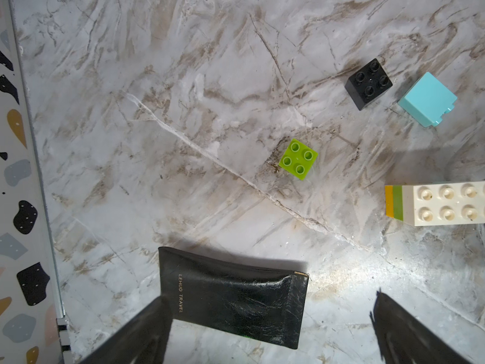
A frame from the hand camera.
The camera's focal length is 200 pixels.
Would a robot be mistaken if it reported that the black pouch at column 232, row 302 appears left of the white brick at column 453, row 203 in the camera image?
No
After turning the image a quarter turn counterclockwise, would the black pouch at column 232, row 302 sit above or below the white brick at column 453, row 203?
Below
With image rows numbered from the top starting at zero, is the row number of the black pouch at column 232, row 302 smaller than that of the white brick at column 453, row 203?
No
